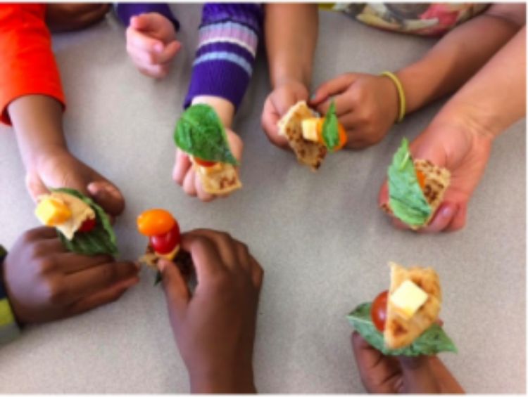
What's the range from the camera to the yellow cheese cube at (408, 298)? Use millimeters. about 541 mm
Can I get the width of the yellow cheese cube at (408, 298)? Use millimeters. about 21 mm
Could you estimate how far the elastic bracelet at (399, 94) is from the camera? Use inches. about 28.4 in
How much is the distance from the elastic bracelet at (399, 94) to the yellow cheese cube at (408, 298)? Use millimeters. about 247 mm
